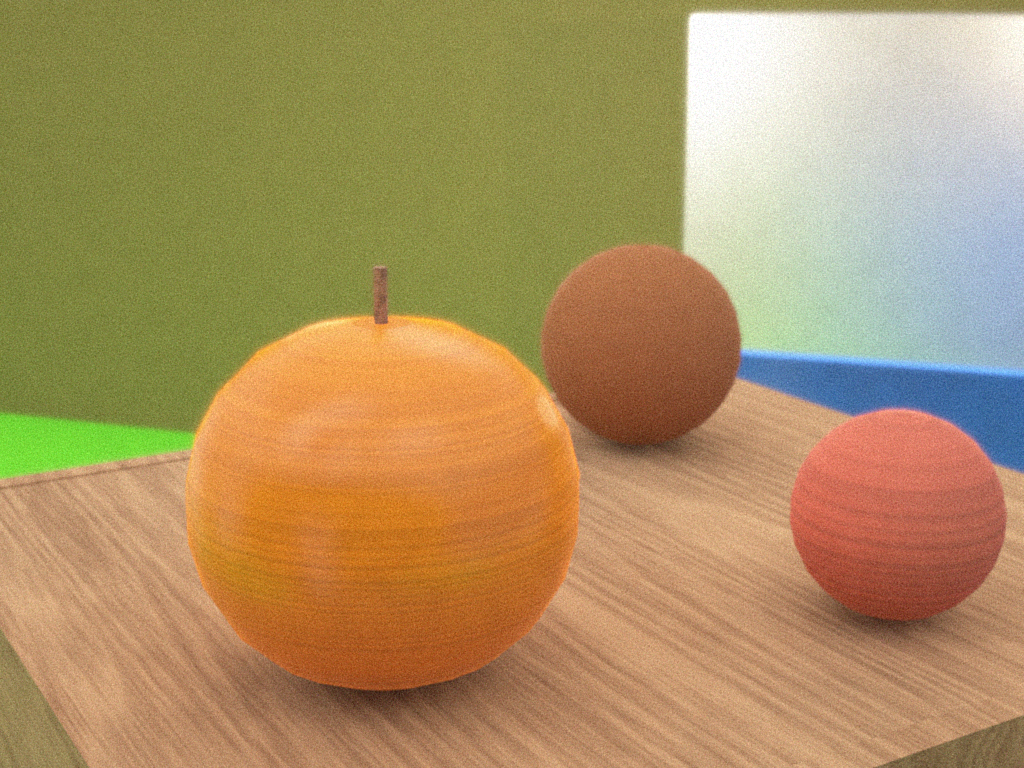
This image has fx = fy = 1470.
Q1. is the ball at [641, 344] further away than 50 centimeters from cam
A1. no

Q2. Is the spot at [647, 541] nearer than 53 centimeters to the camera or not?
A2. yes

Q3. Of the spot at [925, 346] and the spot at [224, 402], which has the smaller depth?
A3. spot at [224, 402]

